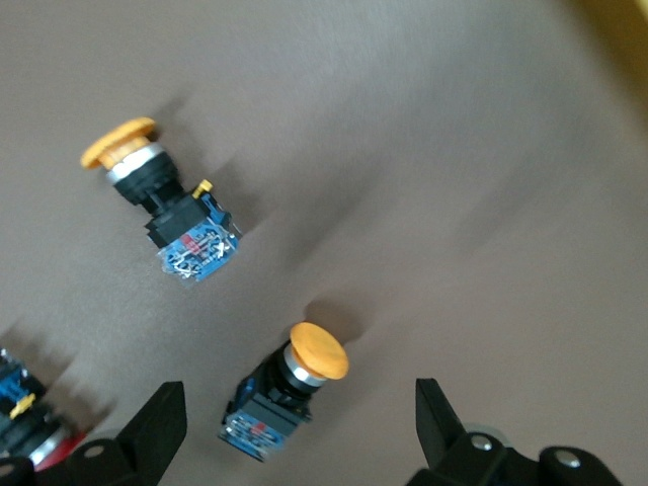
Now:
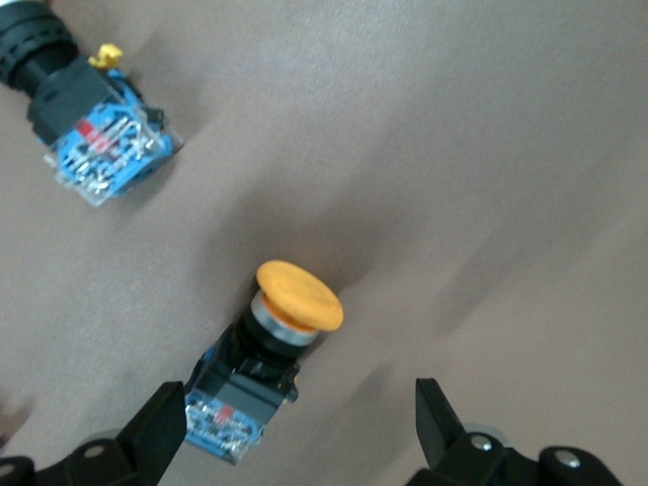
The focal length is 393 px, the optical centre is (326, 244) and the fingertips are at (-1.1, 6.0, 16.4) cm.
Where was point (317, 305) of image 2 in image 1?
[330, 360]
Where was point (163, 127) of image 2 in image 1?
[229, 224]
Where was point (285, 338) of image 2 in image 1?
[306, 381]
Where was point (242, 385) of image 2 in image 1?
[273, 409]
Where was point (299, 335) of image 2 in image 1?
[316, 380]
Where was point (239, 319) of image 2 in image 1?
[274, 358]
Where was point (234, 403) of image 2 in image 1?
[267, 421]
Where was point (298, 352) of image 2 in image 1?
[313, 390]
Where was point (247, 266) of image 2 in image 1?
[281, 320]
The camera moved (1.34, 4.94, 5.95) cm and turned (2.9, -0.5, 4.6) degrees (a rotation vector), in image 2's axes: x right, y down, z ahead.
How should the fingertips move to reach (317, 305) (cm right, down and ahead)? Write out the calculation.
Match in image 1: (330, 360)
Lens distortion: small
Without the rotation = (330, 360) rotated by (-2.9, 0.5, -4.6) degrees = (344, 381)
Disparity in y = 381 - 305 = 76 px
Pixels from centre = 381 - 244 = 137 px
Depth = (focal length × move down - pixels from centre × move ahead) / disparity = (393 × 4.94 - 137 × 5.95) / 76 = (1941.42 - 815.15) / 76 = 1126.27 / 76 = 14.8 cm
Right of the camera = (x - centre x) × depth / focal length = (317 - 326) × 14.8 / 393 = -0.3 cm
Down from the camera = (y - centre y) × depth / focal length = (305 - 244) × 14.8 / 393 = 2.3 cm
Offset = (right, down, depth) - fingertips = (-0.3, 2.3, 14.8) - (-1.1, 6.0, 16.4) = (0.8, -3.7, -1.6) cm
Between the fingers? no
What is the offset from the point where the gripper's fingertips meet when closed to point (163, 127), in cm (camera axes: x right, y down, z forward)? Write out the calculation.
Match in image 1: (229, 224)
Lens distortion: small
Without the rotation = (229, 224) rotated by (-2.9, 0.5, -4.6) degrees = (232, 252)
Disparity in y = 252 - 127 = 125 px
Pixels from centre = 252 - 244 = 8 px
Depth = (focal length × move down - pixels from centre × move ahead) / disparity = (393 × 4.94 - 8 × 5.95) / 125 = (1941.42 - 47.6) / 125 = 1893.82 / 125 = 15.2 cm
Right of the camera = (x - centre x) × depth / focal length = (163 - 326) × 15.2 / 393 = -6.3 cm
Down from the camera = (y - centre y) × depth / focal length = (127 - 244) × 15.2 / 393 = -4.5 cm
Offset = (right, down, depth) - fingertips = (-6.3, -4.5, 15.2) - (-1.1, 6.0, 16.4) = (-5.2, -10.5, -1.2) cm
Between the fingers? no
